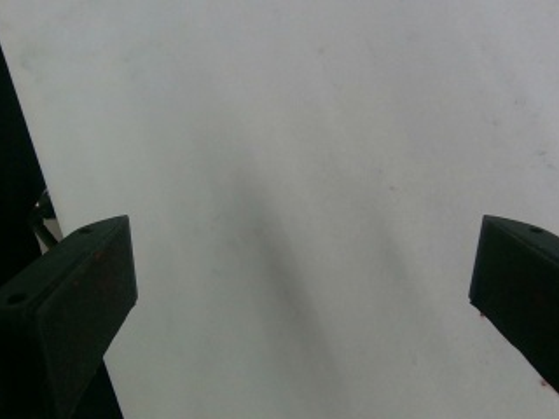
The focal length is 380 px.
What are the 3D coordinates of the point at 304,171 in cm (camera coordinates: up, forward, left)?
(1.6, 16.0, -1.0)

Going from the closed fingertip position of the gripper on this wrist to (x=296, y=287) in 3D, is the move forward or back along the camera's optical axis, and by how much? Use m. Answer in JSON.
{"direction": "forward", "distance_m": 0.045}

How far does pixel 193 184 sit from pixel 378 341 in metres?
0.101

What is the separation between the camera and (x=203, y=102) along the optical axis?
0.167 metres

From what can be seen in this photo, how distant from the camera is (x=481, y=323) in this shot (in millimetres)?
150

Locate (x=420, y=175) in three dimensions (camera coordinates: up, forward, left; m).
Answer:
(0.014, 0.156, -0.057)

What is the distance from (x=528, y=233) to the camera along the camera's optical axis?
0.084 m

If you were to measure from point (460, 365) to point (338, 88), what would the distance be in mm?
122

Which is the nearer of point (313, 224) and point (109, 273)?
point (109, 273)

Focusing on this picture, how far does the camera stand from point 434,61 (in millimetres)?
158

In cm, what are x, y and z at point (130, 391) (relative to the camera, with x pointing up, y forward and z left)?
(-7.9, 16.2, 6.5)

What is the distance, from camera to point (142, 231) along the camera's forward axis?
0.544 feet

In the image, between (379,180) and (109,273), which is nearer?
(109,273)

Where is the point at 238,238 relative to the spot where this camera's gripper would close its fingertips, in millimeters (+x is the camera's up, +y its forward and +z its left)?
(-6, 49, 23)

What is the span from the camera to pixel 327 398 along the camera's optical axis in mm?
154

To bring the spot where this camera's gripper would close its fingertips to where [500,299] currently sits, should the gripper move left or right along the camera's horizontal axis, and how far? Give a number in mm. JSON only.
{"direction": "right", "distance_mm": 45}

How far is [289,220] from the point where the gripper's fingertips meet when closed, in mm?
47

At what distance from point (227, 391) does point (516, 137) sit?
15.6cm

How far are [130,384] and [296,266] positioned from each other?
0.089 metres

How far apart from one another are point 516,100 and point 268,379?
15.1 cm

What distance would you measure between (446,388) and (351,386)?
3.6 centimetres

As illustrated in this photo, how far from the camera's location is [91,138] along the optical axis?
0.562ft

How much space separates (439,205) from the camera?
0.154m

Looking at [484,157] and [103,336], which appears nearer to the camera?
[103,336]

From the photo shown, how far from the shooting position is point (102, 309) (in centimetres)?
7.7
